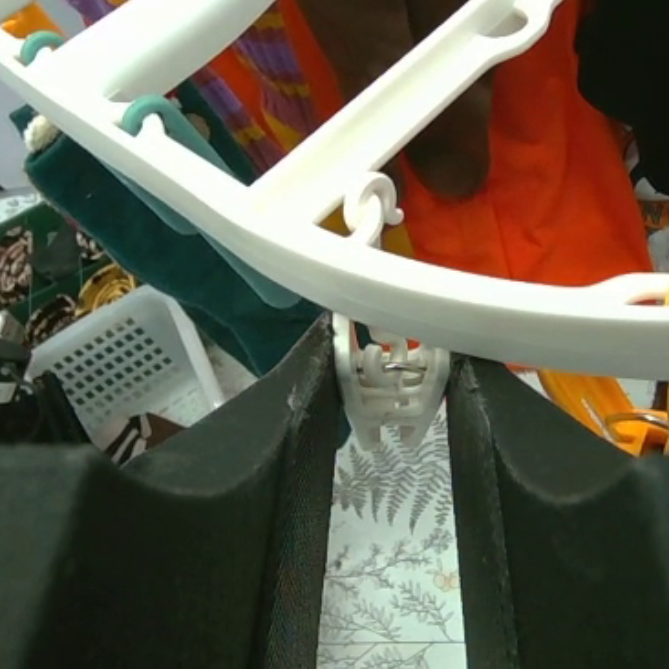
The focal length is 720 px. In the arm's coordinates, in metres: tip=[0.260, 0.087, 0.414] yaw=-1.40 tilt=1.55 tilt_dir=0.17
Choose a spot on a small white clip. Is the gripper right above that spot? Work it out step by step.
Small white clip: at (397, 381)
Spot straight below the gripper: (394, 331)
Offset right in the picture ≈ 0.006 m
Offset up in the picture ≈ -0.019 m
Picture right, in the arm's axes = (cos(yaw), sin(yaw)) = (cos(-1.40), sin(-1.40)) = (0.170, -0.985)
Picture up, in the arm's axes = (-sin(yaw), cos(yaw)) = (0.985, 0.170)
Move = offset right × picture right + offset up × picture up = 0.006 × (0.170, -0.985) + (-0.019) × (0.985, 0.170) = (-0.018, -0.009) m
Target = tip + move = (0.260, 0.087) + (-0.018, -0.009) = (0.242, 0.078) m
Length of the move = √((-0.018)² + (-0.009)²) = 0.02012 m
Lined up (within 0.02 m)? 0.02012 ≥ 0.02, so no
